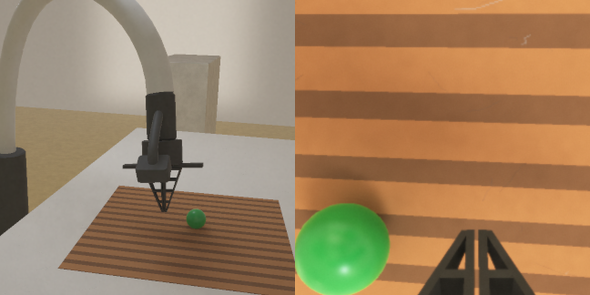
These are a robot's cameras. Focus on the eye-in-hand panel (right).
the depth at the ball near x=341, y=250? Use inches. 4.2 in
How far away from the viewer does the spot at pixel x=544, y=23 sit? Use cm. 9.7 cm
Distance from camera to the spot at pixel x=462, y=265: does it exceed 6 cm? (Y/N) Y
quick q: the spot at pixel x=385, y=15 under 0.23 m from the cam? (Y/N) Y
